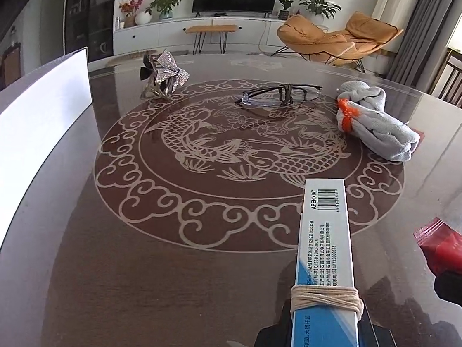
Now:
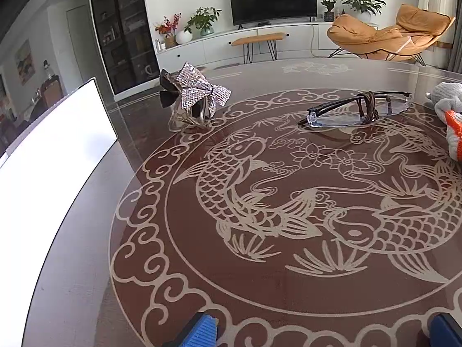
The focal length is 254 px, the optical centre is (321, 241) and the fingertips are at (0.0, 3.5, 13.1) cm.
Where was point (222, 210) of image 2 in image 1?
[179, 147]
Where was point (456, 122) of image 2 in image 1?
[345, 105]
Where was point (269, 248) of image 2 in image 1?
[208, 167]
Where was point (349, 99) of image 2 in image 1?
[273, 87]
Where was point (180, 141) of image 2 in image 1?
[148, 107]
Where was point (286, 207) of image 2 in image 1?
[220, 147]
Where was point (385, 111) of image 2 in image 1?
[300, 99]
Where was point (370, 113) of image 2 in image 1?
[286, 99]
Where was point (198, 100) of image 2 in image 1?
[166, 78]
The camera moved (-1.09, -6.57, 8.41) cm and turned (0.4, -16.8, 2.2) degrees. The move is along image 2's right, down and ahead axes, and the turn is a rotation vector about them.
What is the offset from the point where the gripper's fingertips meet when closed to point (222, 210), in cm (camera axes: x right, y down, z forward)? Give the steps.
In image 1: (179, 147)
Lens distortion: too large to triangulate
Depth by eye: about 15.7 cm
Right of the camera: about -6.5 cm
Down from the camera: about -2.1 cm
From the fingertips = (right, down, depth) - fingertips = (-6.5, -2.1, 15.7) - (0.0, 3.5, 13.1) = (-6.5, -5.6, 2.6) cm
Between the fingers? no
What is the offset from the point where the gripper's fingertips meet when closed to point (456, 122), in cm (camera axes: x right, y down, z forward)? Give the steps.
In image 1: (345, 105)
Lens distortion: too large to triangulate
Depth by eye: about 17.0 cm
Right of the camera: about 11.1 cm
Down from the camera: about -9.8 cm
From the fingertips = (right, down, depth) - fingertips = (11.1, -9.8, 17.0) - (0.0, 3.5, 13.1) = (11.1, -13.3, 3.9) cm
Between the fingers? no
